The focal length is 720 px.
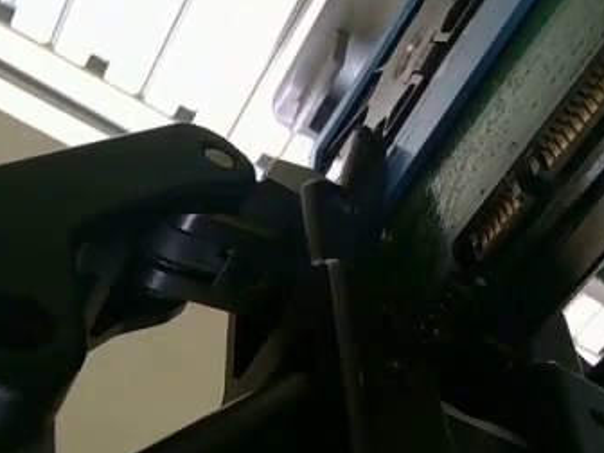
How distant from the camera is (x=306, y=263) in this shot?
0.352 ft

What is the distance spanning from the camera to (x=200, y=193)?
0.346 ft

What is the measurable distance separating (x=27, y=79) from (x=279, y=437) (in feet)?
0.898

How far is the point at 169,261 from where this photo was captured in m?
0.106

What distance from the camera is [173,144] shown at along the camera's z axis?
111 mm

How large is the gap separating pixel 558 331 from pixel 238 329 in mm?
53

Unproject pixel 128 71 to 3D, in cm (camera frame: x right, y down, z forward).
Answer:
(-7.1, -6.5, 30.5)

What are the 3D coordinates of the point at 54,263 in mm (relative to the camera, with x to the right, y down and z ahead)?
(-27, 4, 81)

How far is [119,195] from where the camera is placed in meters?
0.096

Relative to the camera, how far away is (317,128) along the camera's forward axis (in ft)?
0.990

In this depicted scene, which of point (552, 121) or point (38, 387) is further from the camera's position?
point (552, 121)

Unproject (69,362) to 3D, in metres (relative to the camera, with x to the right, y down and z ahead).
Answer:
(-0.023, 0.013, 0.072)

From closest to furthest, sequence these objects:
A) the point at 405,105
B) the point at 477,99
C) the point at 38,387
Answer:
the point at 38,387 → the point at 477,99 → the point at 405,105

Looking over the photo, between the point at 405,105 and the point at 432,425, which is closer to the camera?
the point at 432,425

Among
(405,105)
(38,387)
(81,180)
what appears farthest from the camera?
(405,105)

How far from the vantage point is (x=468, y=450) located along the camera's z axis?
0.090m

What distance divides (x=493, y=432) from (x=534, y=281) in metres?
0.024

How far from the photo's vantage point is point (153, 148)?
0.108 m

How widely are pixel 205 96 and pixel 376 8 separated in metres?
0.081

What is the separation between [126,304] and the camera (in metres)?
0.103

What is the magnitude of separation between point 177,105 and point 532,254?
0.758ft

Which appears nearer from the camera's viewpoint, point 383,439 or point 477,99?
point 383,439

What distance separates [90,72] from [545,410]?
10.25 inches
